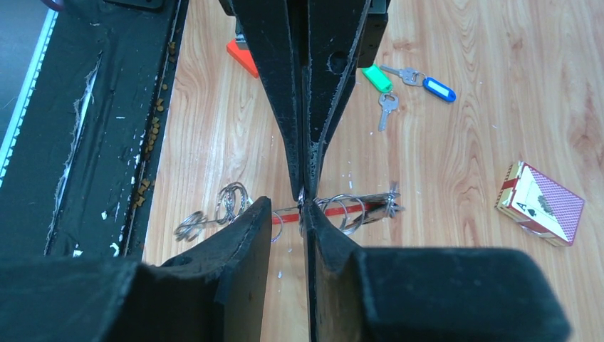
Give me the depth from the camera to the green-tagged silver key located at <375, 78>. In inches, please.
15.2 inches
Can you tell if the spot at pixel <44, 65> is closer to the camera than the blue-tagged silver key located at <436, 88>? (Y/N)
Y
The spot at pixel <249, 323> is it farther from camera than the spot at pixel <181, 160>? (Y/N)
N
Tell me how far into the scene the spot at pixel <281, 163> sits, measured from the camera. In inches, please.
13.6 inches
